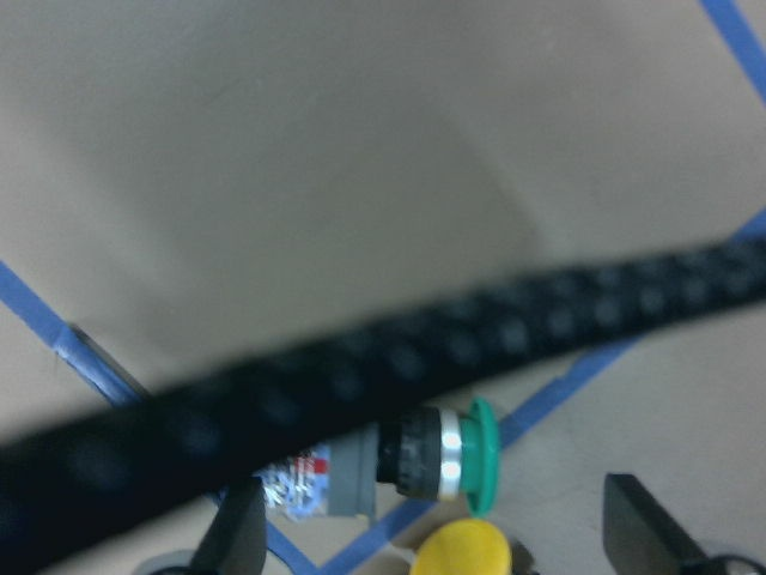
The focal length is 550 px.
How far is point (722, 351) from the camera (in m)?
0.21
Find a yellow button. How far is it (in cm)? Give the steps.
Position in the image: (469, 545)
Edge pixels: (421, 546), (509, 546)
Span in the image = 509 − 421 = 88 px
Real span ≈ 3.3 cm
Distance from the camera = focal length × real span / span in the image = 550 × 3.3 / 88 = 20.6 cm
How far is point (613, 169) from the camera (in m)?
0.20
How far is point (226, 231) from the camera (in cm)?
18.7
